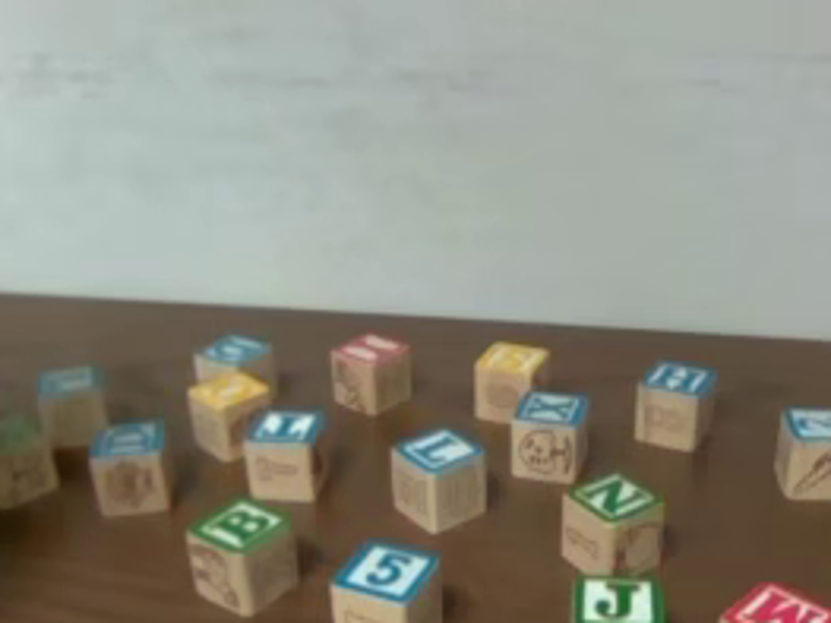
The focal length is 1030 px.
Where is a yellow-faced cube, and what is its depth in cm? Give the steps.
Location: (225, 403)
Edge pixels: (204, 446), (242, 374)
Apparent span = √((242 − 204)² + (446 − 374)²) = 81 px
True span ≈ 4.0 cm
Depth = focal length × true span ÷ apparent span = 1030 × 4.0 ÷ 81 = 50.9 cm
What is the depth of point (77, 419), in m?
0.50
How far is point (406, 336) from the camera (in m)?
0.62
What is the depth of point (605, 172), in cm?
57.4
